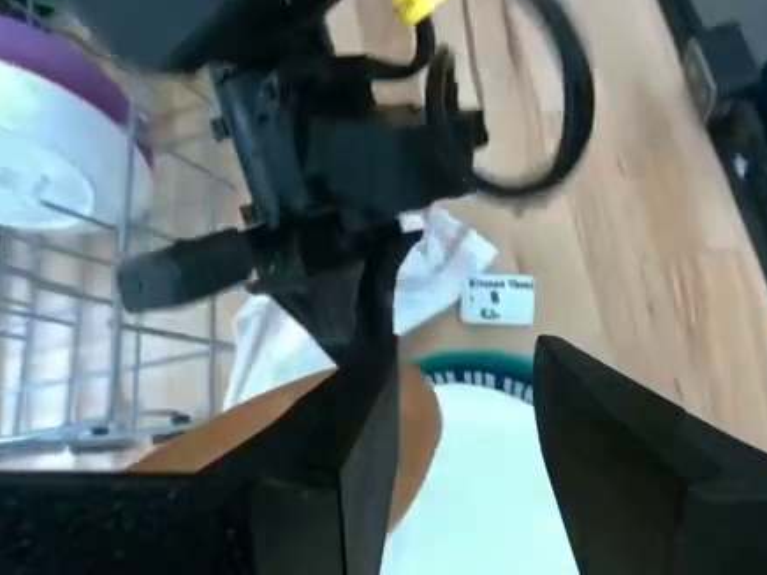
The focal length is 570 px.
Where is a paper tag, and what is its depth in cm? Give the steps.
Position in the image: (500, 294)
Edge pixels: (461, 299), (535, 299)
Span in the image = 535 - 461 = 74 px
Actual span ≈ 5.1 cm
Depth = focal length * actual span / span in the image = 570 * 5.1 / 74 = 39.3 cm
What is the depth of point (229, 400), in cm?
43.7
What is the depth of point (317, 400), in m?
0.077
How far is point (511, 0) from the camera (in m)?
0.456
